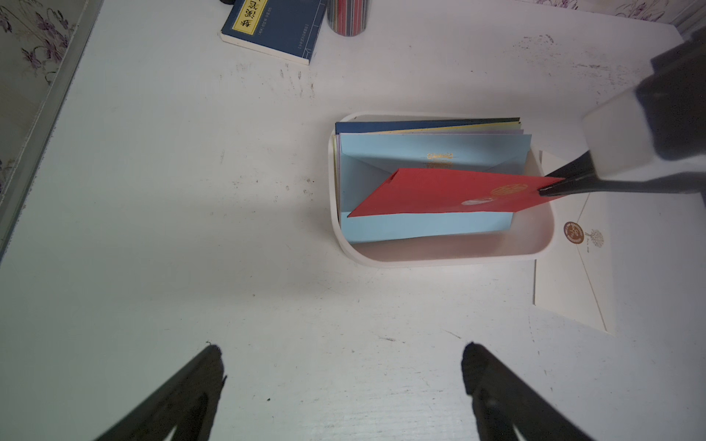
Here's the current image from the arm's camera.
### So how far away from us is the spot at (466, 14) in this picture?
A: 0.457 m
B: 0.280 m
A: 0.457 m

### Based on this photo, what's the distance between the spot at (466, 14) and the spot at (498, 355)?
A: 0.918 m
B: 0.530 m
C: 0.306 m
B: 0.530 m

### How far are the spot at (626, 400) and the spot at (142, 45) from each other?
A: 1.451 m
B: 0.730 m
B: 0.730 m

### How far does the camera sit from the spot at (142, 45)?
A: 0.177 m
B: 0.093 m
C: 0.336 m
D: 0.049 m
C: 0.336 m

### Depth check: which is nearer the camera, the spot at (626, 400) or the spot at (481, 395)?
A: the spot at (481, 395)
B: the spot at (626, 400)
A: the spot at (481, 395)

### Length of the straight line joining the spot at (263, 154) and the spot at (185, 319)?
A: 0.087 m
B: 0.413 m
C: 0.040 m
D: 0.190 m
D: 0.190 m

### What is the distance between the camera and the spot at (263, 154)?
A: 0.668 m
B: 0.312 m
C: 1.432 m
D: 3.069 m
B: 0.312 m

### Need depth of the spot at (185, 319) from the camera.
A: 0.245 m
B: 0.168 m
A: 0.245 m

